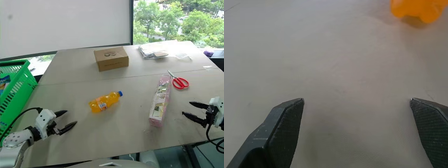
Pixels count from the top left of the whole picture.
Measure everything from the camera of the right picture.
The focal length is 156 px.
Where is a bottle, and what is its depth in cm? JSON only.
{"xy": [417, 8], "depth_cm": 11.6}
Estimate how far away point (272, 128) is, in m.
0.063
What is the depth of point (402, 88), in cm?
10.8
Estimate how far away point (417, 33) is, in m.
0.129
